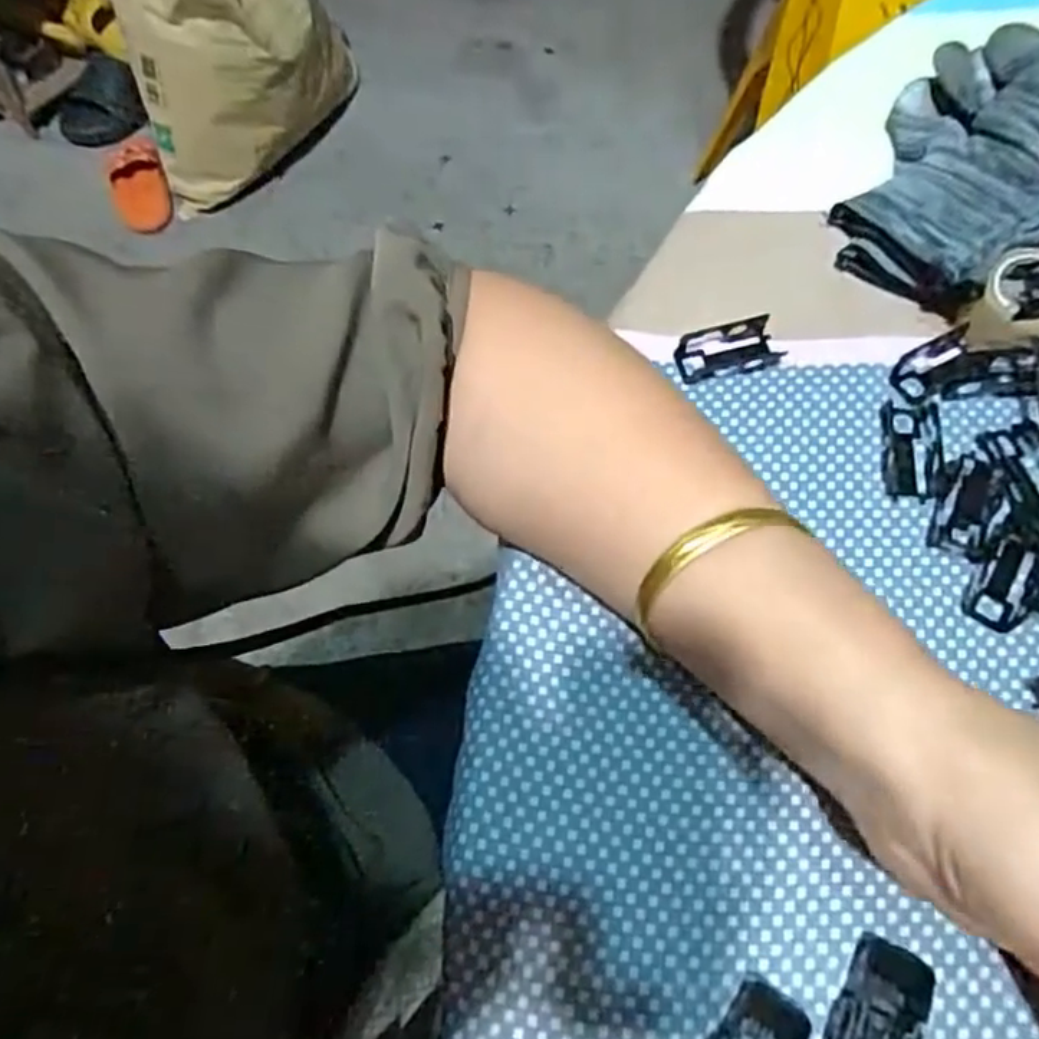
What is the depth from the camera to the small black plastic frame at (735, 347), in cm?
34.1
